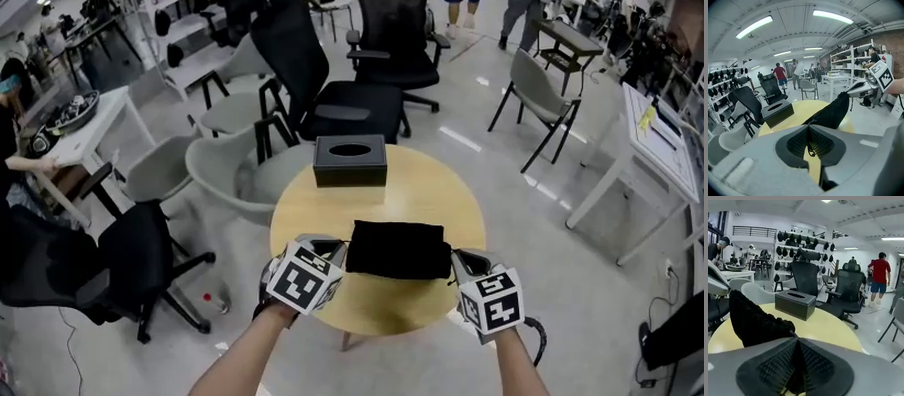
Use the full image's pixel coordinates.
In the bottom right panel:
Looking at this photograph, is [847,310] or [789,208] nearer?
[847,310]

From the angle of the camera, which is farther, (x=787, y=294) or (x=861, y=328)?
(x=861, y=328)

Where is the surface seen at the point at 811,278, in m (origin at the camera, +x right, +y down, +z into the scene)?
(0.088, -0.276, 1.348)

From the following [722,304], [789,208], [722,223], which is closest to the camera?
[722,304]

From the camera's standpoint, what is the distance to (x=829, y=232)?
328.2 centimetres

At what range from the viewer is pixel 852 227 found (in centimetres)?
324.7

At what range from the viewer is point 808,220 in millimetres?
2884

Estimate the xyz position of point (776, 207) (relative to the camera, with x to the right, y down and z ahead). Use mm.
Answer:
(-919, -2973, 2322)

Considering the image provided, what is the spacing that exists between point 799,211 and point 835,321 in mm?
3806

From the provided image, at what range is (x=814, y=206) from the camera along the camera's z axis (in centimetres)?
226.5

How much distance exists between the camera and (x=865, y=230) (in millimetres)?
3293

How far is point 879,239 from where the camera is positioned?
346.8cm

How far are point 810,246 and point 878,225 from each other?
9.065 ft

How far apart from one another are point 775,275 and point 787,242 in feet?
3.45

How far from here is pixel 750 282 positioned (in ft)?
2.71

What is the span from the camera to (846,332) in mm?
418

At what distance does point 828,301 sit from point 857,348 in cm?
115.6
